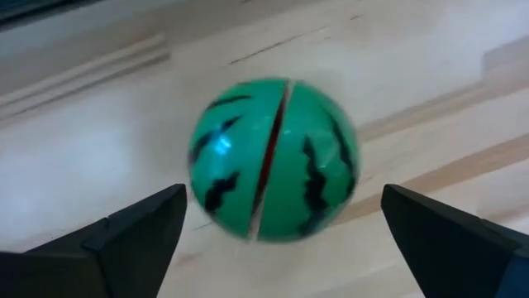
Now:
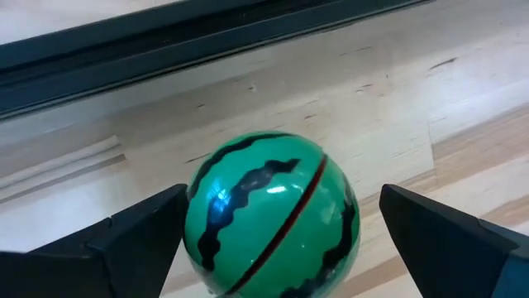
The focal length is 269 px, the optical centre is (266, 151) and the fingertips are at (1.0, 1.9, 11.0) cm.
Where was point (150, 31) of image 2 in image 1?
out of view
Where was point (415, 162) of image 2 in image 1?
[463, 72]
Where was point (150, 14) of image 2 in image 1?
out of view
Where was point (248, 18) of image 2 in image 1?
out of view
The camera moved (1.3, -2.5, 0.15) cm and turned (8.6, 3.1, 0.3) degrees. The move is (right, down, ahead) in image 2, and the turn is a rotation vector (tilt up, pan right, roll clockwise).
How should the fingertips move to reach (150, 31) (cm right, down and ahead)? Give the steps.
Same point in image 1: out of view, so can't triangulate
Estimated depth ≈ 9.1 cm
Right of the camera = (x − centre x) × depth / focal length = (150 − 266) × 9.1 / 269 = -3.9 cm
Down from the camera = (y − centre y) × depth / focal length = (31 − 151) × 9.1 / 269 = -4.1 cm
From the fingertips = (right, down, depth) − fingertips = (-3.9, -4.1, 9.1) − (1.0, 1.9, 11.0) = (-4.9, -6.0, -1.9) cm
If I closed now, would that point be between the fingertips? no
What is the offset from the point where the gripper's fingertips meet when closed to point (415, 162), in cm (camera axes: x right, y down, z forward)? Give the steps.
Same point in image 1: (463, 72)
Lens distortion: small
Corrected for the turn = (463, 72) rotated by (-8.6, -3.1, -0.3) degrees = (436, 115)
Parallax in y = 115 − 162 = -47 px
Pixels from centre = 115 − 151 = -36 px
Depth = (focal length × move down − pixels from centre × move ahead) / parallax = (269 × (-2.5) − (-36) × 0.15) / (-47) = (-672.5 − (-5.4)) / (-47) = -667.1 / (-47) = 14.2 cm
Right of the camera = (x − centre x) × depth / focal length = (415 − 266) × 14.2 / 269 = 7.9 cm
Down from the camera = (y − centre y) × depth / focal length = (162 − 151) × 14.2 / 269 = 0.6 cm
From the fingertips = (right, down, depth) − fingertips = (7.9, 0.6, 14.2) − (1.0, 1.9, 11.0) = (6.9, -1.3, 3.2) cm
If I closed now, would that point be between the fingertips? no
